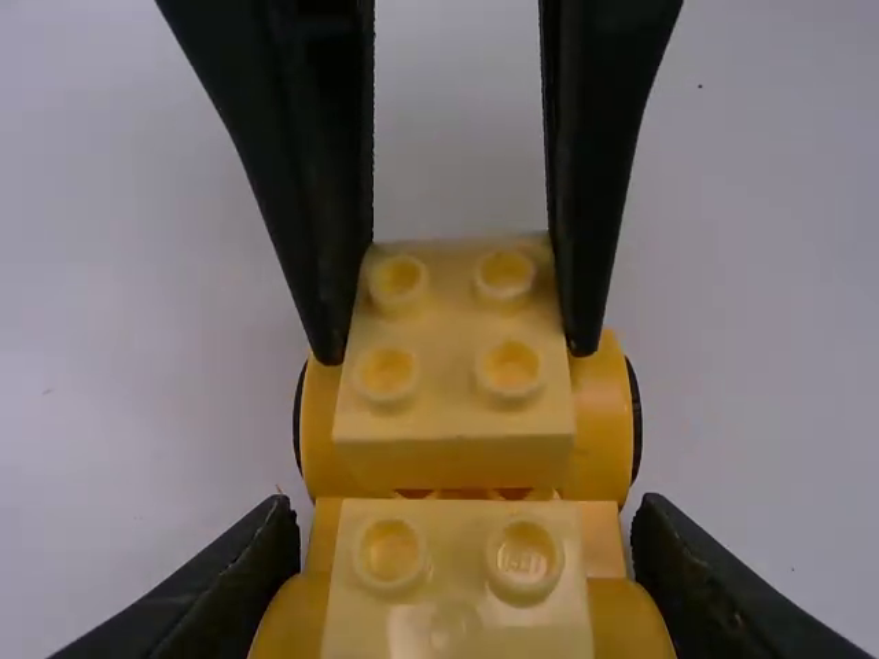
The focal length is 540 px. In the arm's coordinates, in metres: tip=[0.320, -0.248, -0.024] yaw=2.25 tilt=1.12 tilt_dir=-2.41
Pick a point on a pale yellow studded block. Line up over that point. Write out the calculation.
Pale yellow studded block: at (456, 604)
Spot straight below the gripper: (453, 529)
Error right in the picture ≈ 0.003 m
Error up in the picture ≈ -0.018 m
Picture right, in the arm's axes = (cos(yaw), sin(yaw)) = (cos(2.25), sin(2.25)) = (-0.628, 0.778)
Picture up, in the arm's axes = (-sin(yaw), cos(yaw)) = (-0.778, -0.628)
Move = error right × picture right + error up × picture up = 0.003 × (-0.628, 0.778) + (-0.018) × (-0.778, -0.628) = (0.012, 0.014) m
New position = tip + move = (0.320, -0.248) + (0.012, 0.014) = (0.332, -0.234) m
Length of the move = √(0.012² + 0.014²) = 0.018 m
Already lined up (within 0.02 m)? 0.018 < 0.02, so yes
